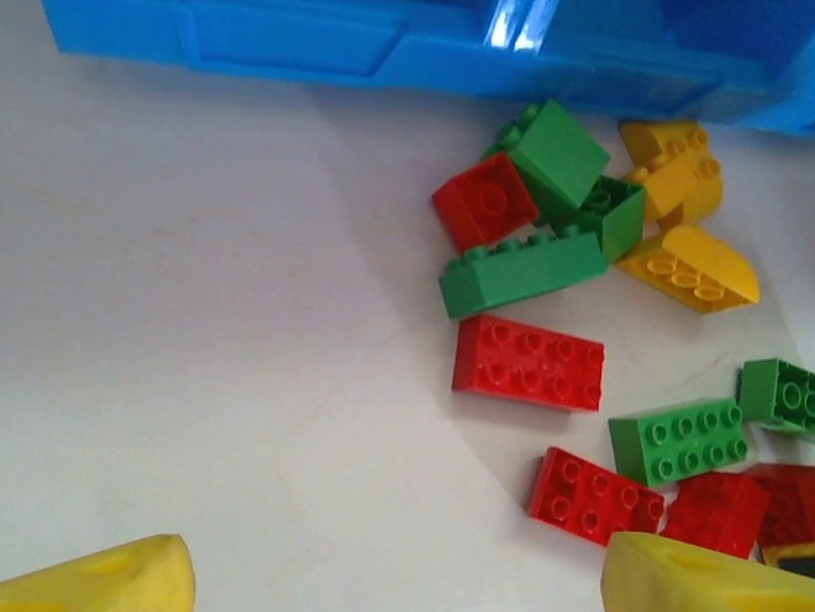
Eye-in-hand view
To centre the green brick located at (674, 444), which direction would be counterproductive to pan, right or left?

Left

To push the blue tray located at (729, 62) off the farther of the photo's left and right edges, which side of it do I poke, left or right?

Right

